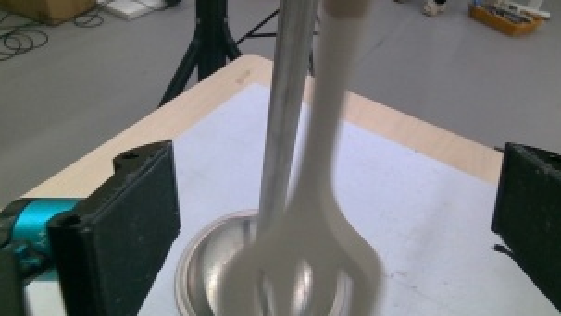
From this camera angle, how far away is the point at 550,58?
232.9 centimetres

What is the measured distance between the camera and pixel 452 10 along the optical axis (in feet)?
8.957

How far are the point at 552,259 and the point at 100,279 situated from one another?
0.085m

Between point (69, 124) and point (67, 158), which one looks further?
point (69, 124)

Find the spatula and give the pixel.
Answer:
(311, 237)

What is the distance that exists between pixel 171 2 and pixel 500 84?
180.3 centimetres

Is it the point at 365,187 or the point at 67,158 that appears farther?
the point at 67,158

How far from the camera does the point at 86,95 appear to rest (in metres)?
1.551

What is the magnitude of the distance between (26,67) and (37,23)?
406 mm

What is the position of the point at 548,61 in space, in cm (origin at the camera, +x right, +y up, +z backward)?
(159.0, 56.9, -228.0)

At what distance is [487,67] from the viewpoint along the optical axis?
2135 millimetres

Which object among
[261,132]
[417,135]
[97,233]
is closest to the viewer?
[97,233]

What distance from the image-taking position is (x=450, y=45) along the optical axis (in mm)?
2294

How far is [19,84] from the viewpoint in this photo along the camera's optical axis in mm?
1556

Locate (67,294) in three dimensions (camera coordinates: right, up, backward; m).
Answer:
(-0.036, -0.023, -0.071)

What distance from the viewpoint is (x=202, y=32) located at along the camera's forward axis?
4.342ft

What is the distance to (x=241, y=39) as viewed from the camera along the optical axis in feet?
6.393

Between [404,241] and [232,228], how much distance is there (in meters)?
0.173
